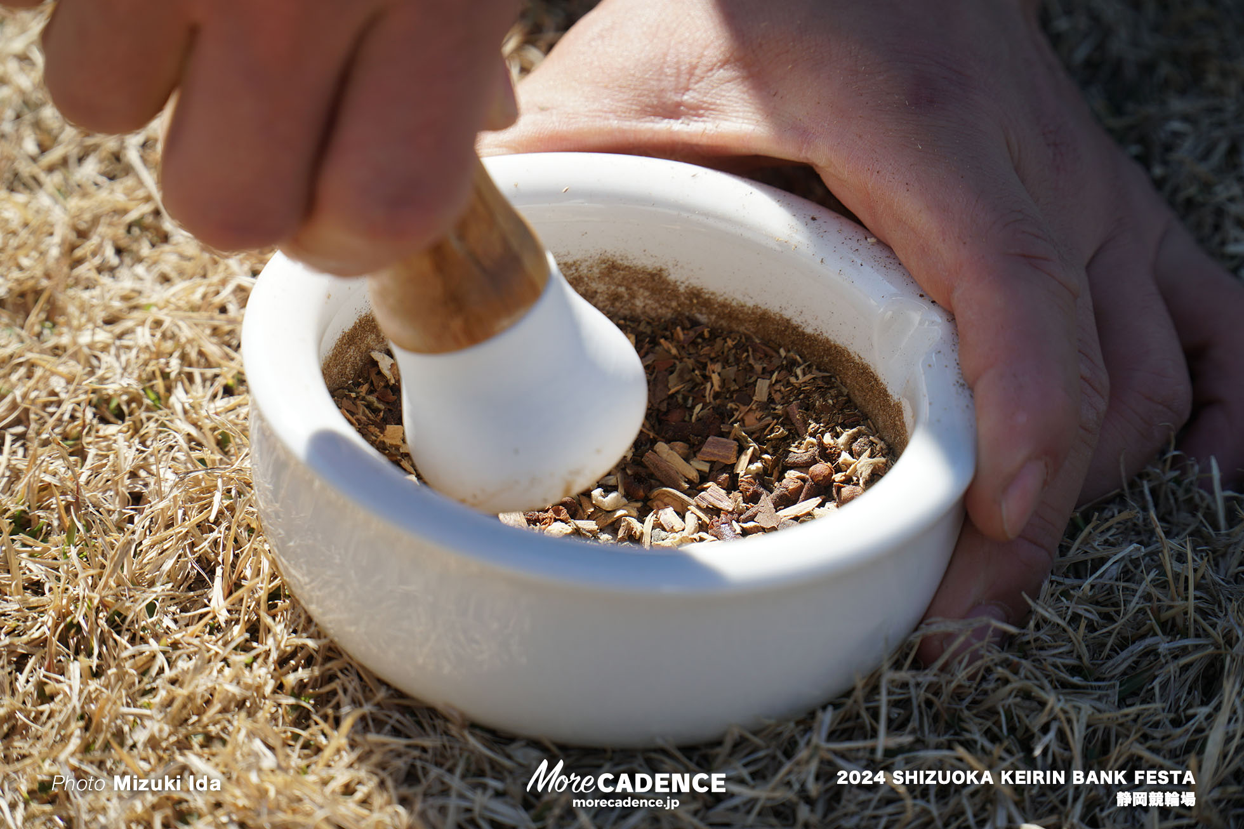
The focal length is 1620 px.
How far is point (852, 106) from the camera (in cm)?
34.5
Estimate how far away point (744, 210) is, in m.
0.338
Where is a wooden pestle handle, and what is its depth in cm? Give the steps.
Pixel: (463, 278)
Edges: (388, 338), (528, 225)
Size in the image = √((528 - 388)² + (338 - 225)²) = 180 px
Real size ≈ 3.0 cm
Depth = focal length · real size / size in the image = 1620 · 3.0 / 180 = 27.0 cm
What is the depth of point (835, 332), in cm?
34.2
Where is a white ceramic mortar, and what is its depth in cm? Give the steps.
Pixel: (611, 596)
Edges: (273, 546), (969, 432)
Size in the image = √((969 - 273)² + (546 - 432)²) = 705 px
Real size ≈ 12.7 cm
Depth = focal length · real size / size in the image = 1620 · 12.7 / 705 = 29.2 cm
